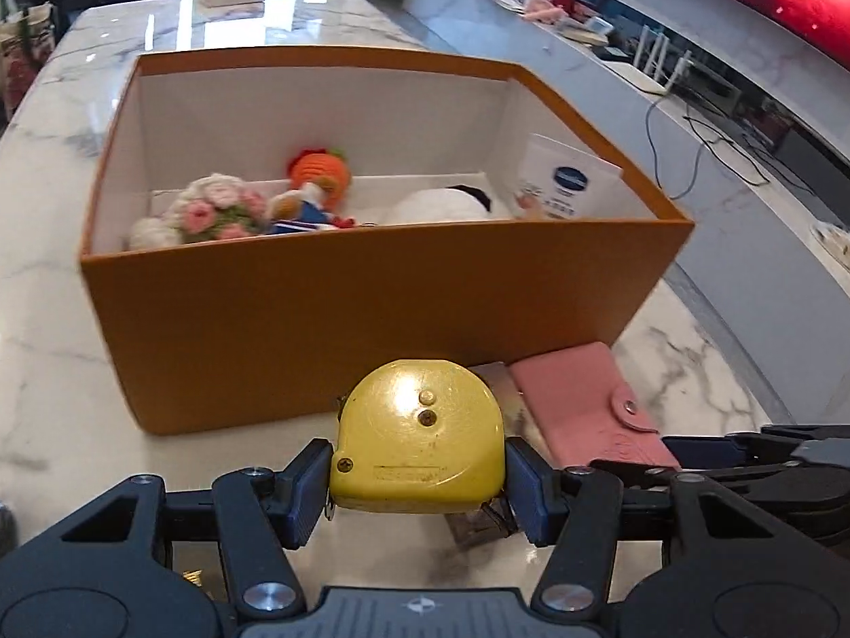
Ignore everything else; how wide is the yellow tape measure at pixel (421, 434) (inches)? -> 1.9 inches
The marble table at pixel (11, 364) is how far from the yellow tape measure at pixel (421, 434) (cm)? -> 25.4 centimetres
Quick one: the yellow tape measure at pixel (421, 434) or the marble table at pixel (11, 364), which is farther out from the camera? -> The marble table
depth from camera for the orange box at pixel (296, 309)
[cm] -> 19.3 centimetres
